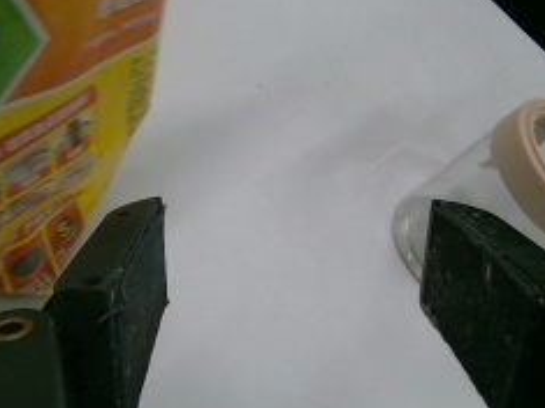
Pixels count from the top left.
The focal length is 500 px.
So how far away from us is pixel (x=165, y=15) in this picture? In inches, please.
12.0 in

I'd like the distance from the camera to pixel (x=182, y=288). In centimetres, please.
21.9 cm

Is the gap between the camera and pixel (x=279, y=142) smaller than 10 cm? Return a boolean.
False

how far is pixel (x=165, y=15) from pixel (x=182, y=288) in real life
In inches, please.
6.9 in

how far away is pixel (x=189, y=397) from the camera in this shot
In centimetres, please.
19.6 cm

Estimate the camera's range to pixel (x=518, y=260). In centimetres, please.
8.0 cm

